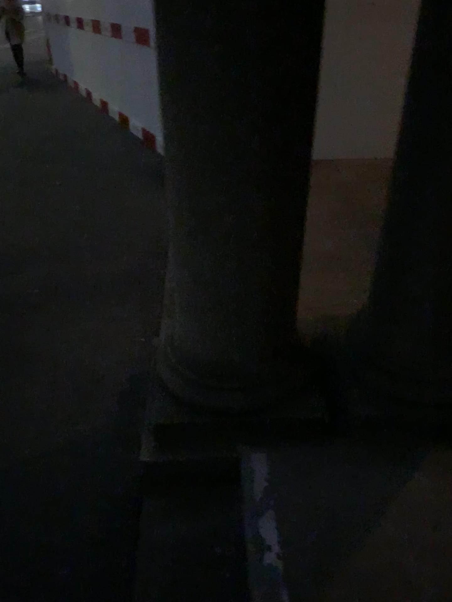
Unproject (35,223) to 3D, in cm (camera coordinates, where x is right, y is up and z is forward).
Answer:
(-141, 53, 371)

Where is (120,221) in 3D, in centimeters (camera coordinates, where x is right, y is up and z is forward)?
(-78, 54, 369)

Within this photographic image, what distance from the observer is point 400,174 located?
4.62ft

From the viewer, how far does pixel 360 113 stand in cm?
389

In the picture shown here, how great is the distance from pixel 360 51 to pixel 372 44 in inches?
3.9

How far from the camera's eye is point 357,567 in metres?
1.30

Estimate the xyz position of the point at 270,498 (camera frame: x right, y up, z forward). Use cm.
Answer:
(14, -61, 148)

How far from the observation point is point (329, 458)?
1.60 m

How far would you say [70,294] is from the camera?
9.30 feet

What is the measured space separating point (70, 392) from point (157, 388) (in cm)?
61

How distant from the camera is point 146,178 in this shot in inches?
180

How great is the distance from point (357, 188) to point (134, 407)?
232 cm

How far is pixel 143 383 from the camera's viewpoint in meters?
2.15

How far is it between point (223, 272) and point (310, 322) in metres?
0.77

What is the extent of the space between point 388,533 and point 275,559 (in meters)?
0.33

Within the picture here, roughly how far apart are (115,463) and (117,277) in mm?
1400

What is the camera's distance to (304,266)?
104 inches

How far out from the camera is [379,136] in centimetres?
398

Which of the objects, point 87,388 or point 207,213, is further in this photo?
point 87,388
